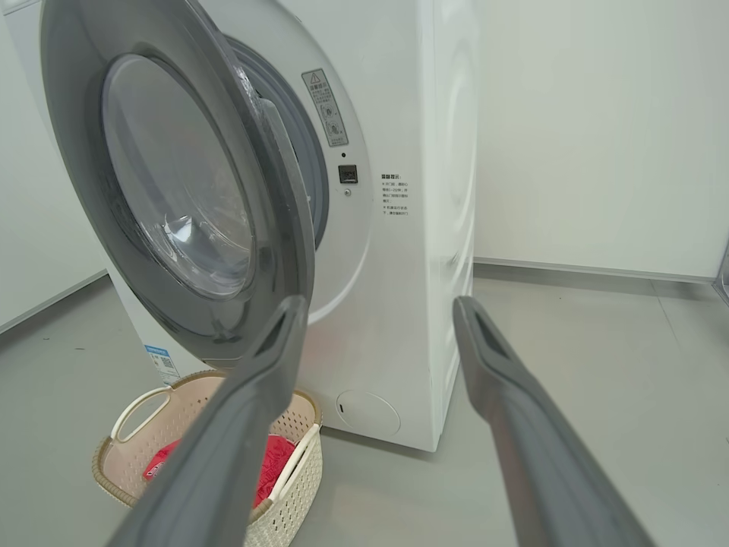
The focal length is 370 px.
**Question:** For this image, is the camera closer to the latch socket or not, when compared with the spot at pixel (x=616, y=151)? True or false?
**Answer:** true

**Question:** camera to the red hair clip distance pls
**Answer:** not in the image

**Question:** What's the z-distance of the spot at pixel (x=391, y=254) from the camera?
**Answer:** 447 mm

